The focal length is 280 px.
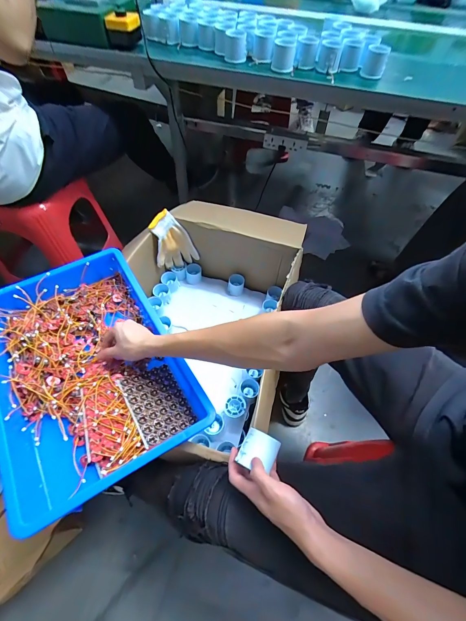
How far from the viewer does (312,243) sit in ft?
4.429

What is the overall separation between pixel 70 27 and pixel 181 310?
0.785 meters

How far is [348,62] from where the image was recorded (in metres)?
0.711

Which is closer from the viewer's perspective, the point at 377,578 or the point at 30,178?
the point at 377,578

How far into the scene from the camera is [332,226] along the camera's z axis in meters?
1.388

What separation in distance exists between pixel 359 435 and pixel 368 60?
1059mm

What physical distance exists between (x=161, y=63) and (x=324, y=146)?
2.074 ft

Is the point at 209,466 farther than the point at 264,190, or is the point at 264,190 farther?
the point at 264,190

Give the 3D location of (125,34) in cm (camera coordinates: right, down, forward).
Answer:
(-26.8, -69.0, 71.0)

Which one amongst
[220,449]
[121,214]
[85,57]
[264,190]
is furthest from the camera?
[264,190]

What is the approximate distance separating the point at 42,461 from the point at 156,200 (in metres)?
1.060

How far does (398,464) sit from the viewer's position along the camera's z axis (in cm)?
38.7

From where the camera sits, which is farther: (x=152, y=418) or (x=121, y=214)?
(x=121, y=214)

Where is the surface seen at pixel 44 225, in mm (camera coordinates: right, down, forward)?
(-553, -249, 831)

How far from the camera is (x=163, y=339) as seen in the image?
45.7 cm

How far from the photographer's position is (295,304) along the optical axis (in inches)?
23.89

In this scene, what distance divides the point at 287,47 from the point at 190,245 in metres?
0.539

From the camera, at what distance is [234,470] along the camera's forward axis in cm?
41.5

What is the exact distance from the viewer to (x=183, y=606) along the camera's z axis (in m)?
0.684

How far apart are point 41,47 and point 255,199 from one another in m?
1.108

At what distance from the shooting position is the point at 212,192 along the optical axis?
1.385 m

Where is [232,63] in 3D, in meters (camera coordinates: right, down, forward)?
(-0.002, -0.621, 0.713)

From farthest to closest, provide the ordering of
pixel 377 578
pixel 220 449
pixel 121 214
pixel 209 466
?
pixel 121 214 > pixel 220 449 > pixel 209 466 > pixel 377 578
